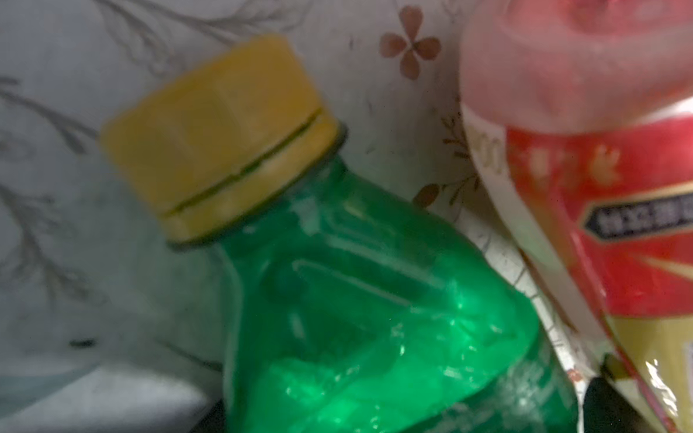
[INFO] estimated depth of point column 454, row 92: 0.09 m
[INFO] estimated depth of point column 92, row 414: 0.10 m
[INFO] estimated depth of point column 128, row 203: 0.08 m
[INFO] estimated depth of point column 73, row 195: 0.08 m
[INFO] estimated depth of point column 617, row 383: 0.08 m
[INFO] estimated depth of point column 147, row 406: 0.10 m
